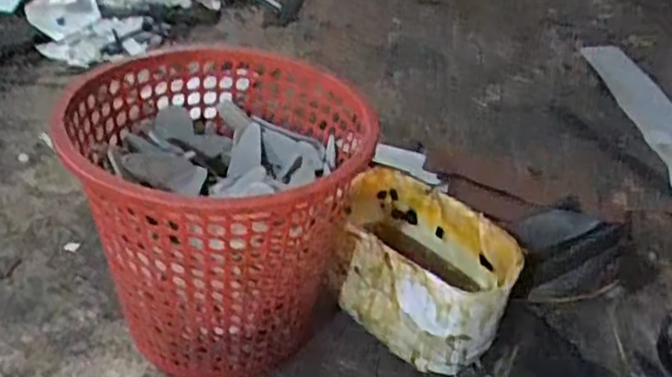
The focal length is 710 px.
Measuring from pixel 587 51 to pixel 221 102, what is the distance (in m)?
0.832

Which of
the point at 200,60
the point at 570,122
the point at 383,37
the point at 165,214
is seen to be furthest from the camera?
the point at 383,37

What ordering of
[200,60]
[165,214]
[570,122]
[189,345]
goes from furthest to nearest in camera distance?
[570,122] → [200,60] → [189,345] → [165,214]

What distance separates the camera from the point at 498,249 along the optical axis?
26.55 inches

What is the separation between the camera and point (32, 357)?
0.681 m

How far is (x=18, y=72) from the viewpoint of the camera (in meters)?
1.121

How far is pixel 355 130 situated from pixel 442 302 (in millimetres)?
172

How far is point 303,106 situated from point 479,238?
214mm

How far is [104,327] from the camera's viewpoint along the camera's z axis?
0.715 m

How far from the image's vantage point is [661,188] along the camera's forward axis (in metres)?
0.985

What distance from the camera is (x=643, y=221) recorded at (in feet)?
2.961

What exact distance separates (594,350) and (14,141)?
76.8 centimetres

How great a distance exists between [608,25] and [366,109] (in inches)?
39.04

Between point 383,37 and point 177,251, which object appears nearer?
point 177,251

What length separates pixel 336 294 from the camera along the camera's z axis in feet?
2.378

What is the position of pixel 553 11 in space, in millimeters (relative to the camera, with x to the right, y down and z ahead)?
(467, -380, 1503)

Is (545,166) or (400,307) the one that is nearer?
(400,307)

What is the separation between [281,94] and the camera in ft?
2.309

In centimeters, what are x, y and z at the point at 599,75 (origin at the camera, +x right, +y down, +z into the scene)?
(49.4, -21.2, 131.0)

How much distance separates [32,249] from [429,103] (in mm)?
605

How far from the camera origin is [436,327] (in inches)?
25.63

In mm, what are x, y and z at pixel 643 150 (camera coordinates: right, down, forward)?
(461, -56, 1047)
